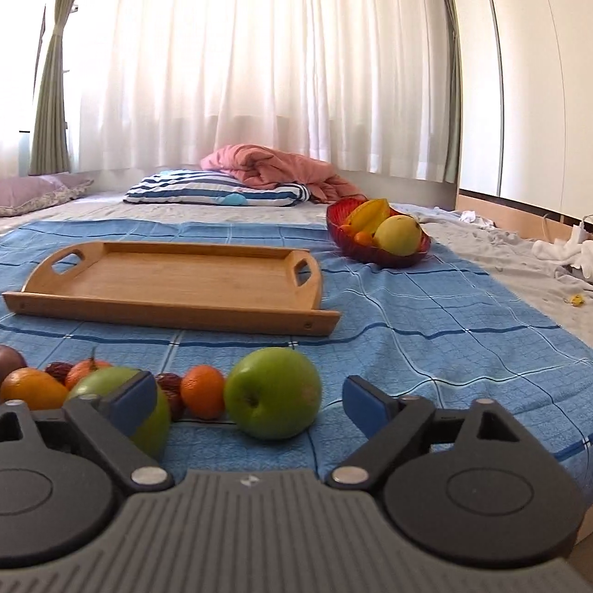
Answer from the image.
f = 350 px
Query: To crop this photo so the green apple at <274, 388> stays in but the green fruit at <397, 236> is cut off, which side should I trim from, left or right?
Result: right
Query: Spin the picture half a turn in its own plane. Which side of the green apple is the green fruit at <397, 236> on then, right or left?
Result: left
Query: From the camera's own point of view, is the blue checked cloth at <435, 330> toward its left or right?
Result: right
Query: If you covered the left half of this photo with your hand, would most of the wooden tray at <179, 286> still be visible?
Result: no
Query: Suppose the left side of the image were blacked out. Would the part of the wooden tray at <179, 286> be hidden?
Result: yes
